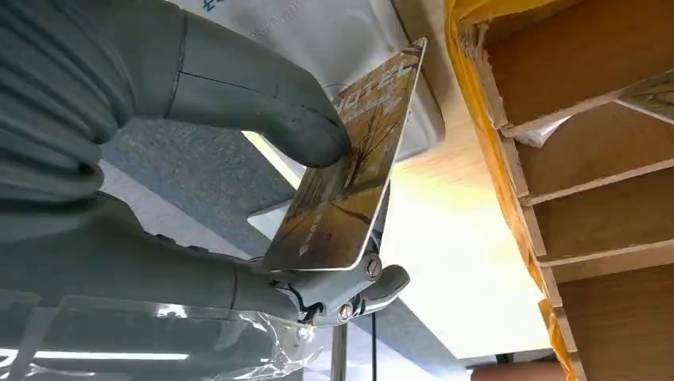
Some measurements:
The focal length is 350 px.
**So how far away from us is the white sensor at column 334, row 48 in this picture in cm? Round it. Leave out the unit.**
14

**So how far away from us is pixel column 555, row 254 in this picture in cm? Round it. Leave out the unit.**
12

**So how far away from us is pixel column 195, row 140 in this picture in cm? Round it. Leave out the unit.**
124

**So how far away from us is pixel column 438, row 131 in this picture in cm? Round it. Leave out the unit.**
17

**So how far away from us is pixel column 448, row 271 in this picture in cm? Round it. Leave out the unit.**
34

**So how far away from us is pixel column 650, row 262 in this picture in cm? Round it. Leave out the unit.**
16

**How far back from the lens is pixel column 635, row 198 in cm? Round it. Leave out the unit.**
12

